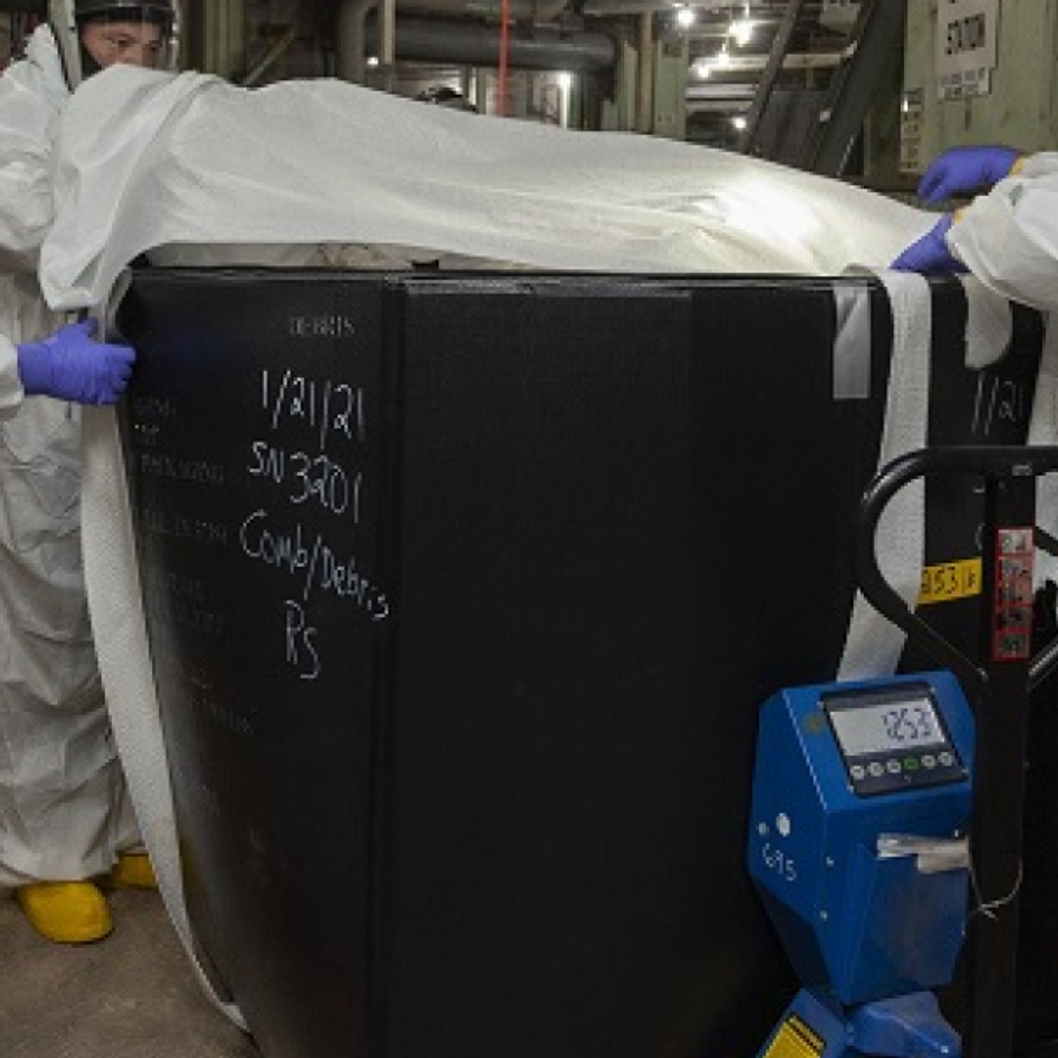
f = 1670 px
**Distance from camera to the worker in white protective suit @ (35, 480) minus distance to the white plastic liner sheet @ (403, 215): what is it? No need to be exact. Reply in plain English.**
About 2 feet.

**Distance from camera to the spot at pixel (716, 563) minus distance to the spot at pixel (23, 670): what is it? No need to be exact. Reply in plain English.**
About -3 feet.

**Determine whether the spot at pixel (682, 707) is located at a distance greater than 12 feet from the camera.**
Nope

